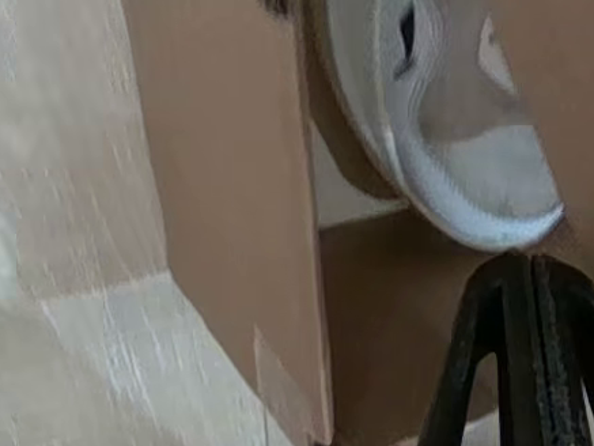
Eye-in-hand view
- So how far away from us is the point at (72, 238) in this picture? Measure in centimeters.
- Maybe 36 centimeters.
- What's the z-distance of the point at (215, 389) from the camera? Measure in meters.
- Around 0.43 meters.
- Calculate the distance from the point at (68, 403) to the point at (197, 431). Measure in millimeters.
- Straight line: 69 millimeters.
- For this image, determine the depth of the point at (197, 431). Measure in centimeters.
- Maybe 43 centimeters.
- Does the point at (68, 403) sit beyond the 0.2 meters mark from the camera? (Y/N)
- Y
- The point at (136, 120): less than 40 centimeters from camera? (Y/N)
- Y
